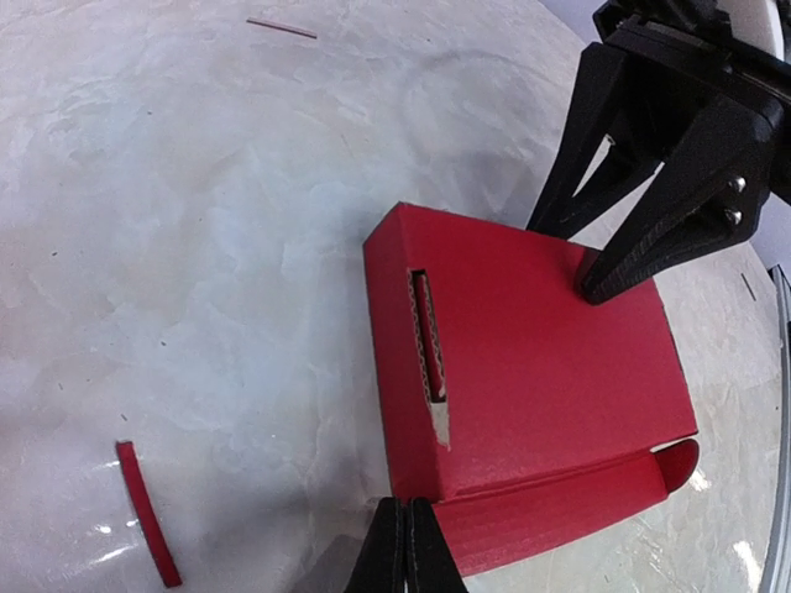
to point at the red box at column 532, row 400 how must the gripper move in left right and up down
Answer in cm. -> The gripper is lined up with the red box at column 532, row 400 once it moves 3.5 cm right and 1.3 cm up.
Forward gap along the tool axis between gripper tips and the red box at column 532, row 400, in cm? -> Projected onto the approach axis, the distance from the fingertips to the red box at column 532, row 400 comes to 2.5 cm.
